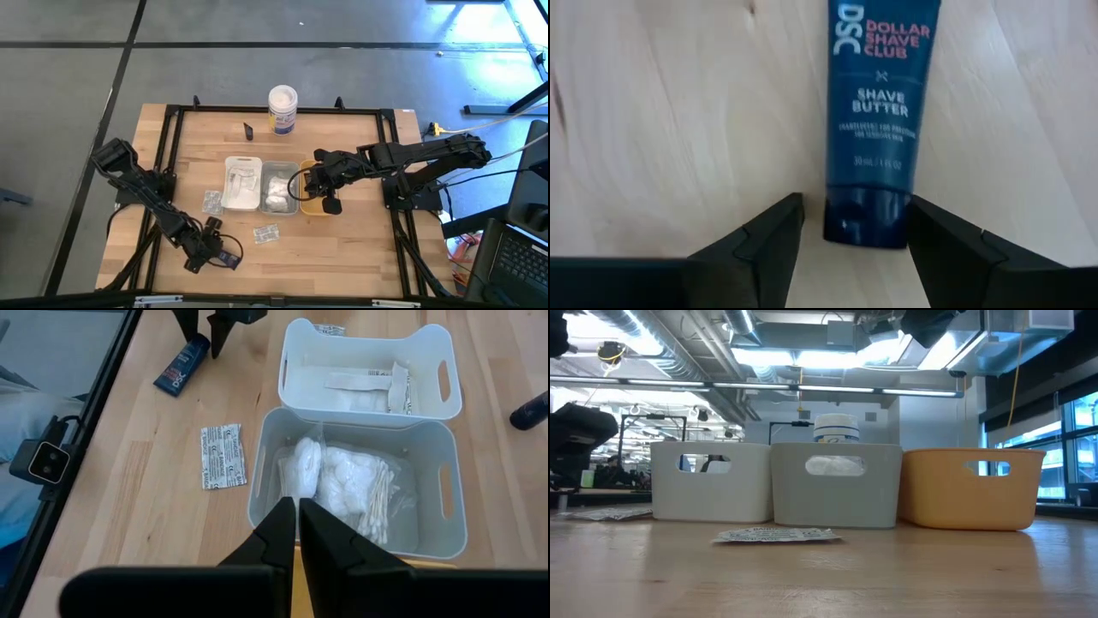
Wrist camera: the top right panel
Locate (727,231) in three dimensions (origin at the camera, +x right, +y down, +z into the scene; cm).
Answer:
(-3.9, 3.0, 11.0)

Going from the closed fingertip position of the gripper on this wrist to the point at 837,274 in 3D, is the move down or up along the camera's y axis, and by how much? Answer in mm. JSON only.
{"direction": "down", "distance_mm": 27}

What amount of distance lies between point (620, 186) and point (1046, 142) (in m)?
0.17

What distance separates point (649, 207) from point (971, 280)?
0.376 feet

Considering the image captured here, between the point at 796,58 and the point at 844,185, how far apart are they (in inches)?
2.35

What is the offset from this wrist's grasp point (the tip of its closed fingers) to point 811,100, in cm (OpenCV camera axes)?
(-1.6, -4.2, 0.4)

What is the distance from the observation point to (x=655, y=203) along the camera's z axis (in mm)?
110

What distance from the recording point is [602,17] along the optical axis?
0.12 metres

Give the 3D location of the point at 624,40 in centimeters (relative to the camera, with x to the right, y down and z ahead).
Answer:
(-8.5, -4.9, 11.5)

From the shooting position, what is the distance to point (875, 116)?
0.09m

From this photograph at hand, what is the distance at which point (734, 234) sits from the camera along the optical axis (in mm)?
69

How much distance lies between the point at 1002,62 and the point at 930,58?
37mm

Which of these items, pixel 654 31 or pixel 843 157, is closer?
pixel 843 157

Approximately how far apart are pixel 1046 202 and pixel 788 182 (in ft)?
0.34

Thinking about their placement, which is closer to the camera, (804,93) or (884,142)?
(884,142)

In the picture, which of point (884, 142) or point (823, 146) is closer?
point (884, 142)

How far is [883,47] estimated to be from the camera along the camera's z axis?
97 mm

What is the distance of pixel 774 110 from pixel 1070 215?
128 millimetres

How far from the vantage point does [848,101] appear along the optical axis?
0.303 feet

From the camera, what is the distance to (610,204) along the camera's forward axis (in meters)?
0.11

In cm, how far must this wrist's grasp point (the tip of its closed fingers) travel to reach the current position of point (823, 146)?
2.6

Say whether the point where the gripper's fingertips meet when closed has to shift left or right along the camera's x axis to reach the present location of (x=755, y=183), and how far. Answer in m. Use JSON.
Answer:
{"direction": "left", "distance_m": 0.039}

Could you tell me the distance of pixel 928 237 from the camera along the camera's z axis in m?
0.08

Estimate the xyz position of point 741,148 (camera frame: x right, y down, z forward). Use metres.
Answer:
(-0.034, -0.003, 0.112)

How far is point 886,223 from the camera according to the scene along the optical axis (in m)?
0.09
